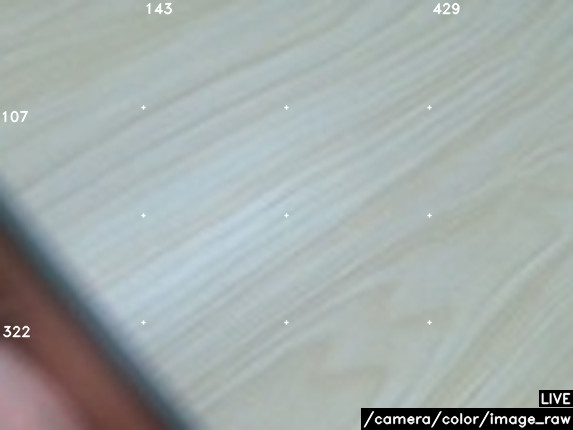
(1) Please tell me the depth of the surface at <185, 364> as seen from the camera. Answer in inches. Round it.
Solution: 11
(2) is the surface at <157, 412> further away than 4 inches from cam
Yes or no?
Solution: yes
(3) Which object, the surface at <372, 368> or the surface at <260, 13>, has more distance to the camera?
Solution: surface at <260, 13>
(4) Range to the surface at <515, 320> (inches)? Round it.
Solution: 13
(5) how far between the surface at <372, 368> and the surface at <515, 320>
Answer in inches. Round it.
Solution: 3
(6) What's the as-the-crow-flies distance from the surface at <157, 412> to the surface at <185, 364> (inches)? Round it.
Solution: 4
